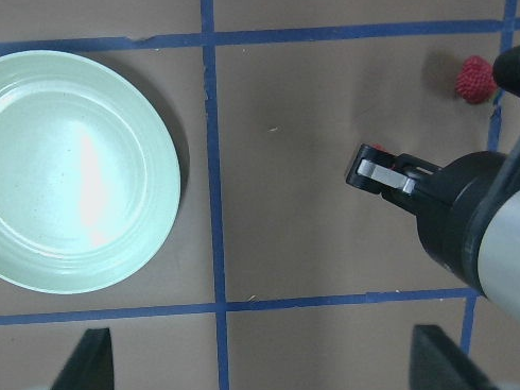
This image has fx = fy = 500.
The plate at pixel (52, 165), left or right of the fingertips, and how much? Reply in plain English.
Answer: 161mm left to line up with the plate.
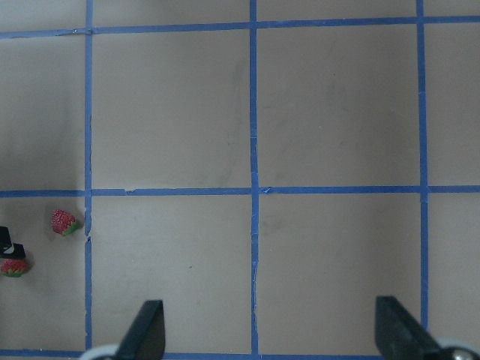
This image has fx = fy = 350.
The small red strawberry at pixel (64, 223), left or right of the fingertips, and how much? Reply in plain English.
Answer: 262mm left to line up with the small red strawberry at pixel (64, 223).
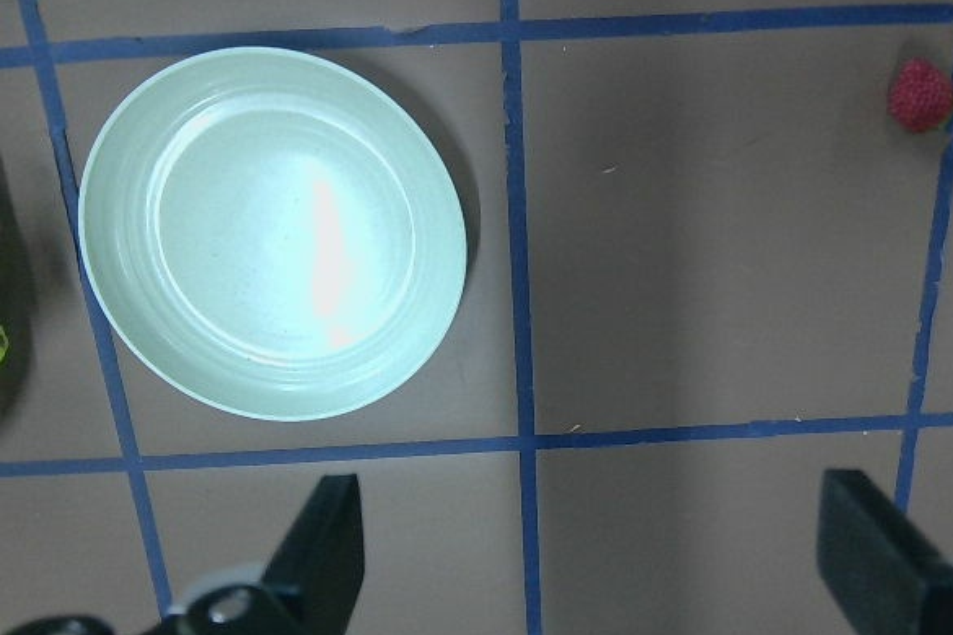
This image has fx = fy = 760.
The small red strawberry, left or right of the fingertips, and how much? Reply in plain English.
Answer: 179mm right to line up with the small red strawberry.
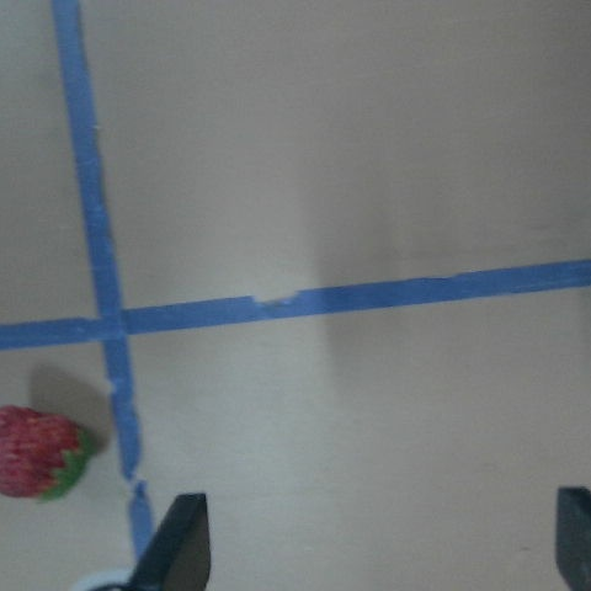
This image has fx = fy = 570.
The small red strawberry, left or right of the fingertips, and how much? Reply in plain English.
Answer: 114mm left to line up with the small red strawberry.
